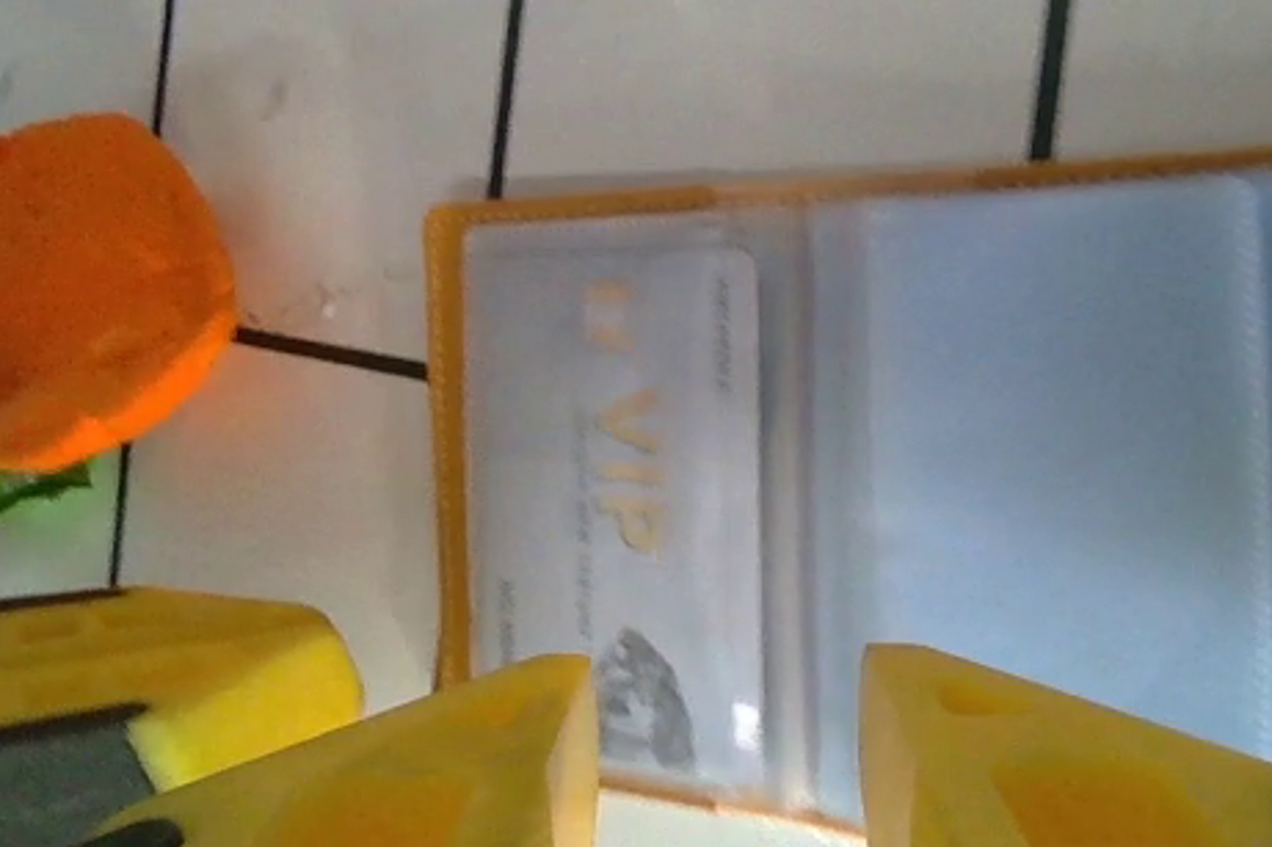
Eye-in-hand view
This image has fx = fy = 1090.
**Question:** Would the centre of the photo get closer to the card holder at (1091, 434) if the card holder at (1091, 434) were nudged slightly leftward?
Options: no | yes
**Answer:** yes

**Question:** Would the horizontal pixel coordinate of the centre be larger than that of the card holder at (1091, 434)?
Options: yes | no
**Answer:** no

